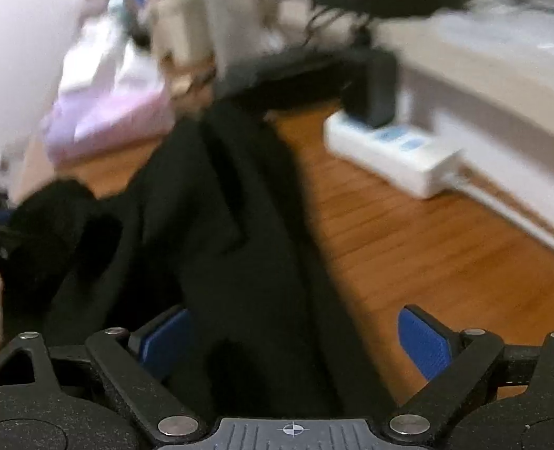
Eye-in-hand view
Along the viewing direction, how far away is the surface at (x=382, y=287)? Give it in centimetres.
The surface at (x=382, y=287) sits about 23.5 cm away.

I want to know how far the surface at (x=466, y=263) is from the surface at (x=382, y=287). Give it in centimetres.
Somewhere around 6.1 cm.

Report the depth value at the surface at (x=467, y=85). Give it in centimetres.
Around 24.1 cm.

What depth would a depth sensor at the camera report for the surface at (x=114, y=37)? Give it in centimetres.
Close to 39.5 cm.

depth from camera for the surface at (x=466, y=263)
Give it in centimetres.
I'd say 23.7 cm.

The surface at (x=138, y=156) farther than the surface at (x=369, y=316) by? Give it in centimetres.
Around 18.1 cm, I think.

Give me the depth of the surface at (x=315, y=224). Give it in centimetres.
Around 28.7 cm.

